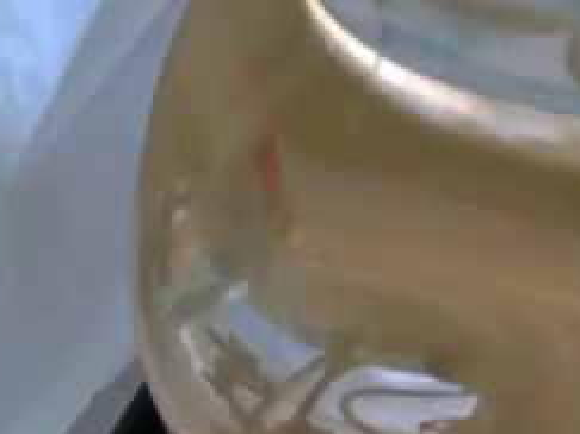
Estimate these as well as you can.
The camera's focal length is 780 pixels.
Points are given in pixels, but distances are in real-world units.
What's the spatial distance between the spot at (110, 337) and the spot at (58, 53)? Approximately 6.3 cm
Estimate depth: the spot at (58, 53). Approximately 17.5 cm
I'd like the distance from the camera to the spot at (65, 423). Approximately 17.8 cm
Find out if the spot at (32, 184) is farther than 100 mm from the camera Yep
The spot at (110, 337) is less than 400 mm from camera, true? Yep
